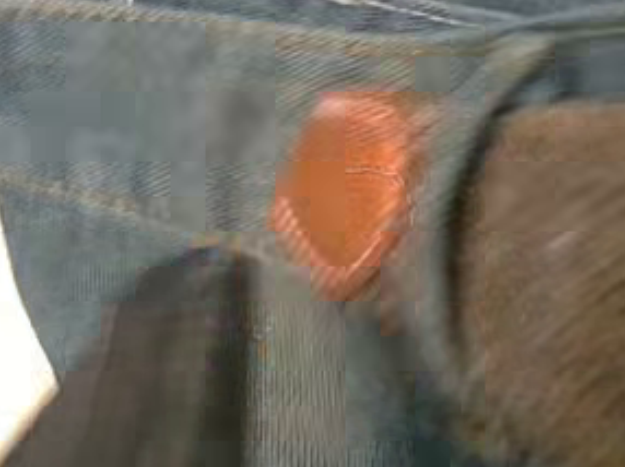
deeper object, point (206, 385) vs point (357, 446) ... point (357, 446)
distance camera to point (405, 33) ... 126 millimetres
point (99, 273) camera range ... 183 millimetres
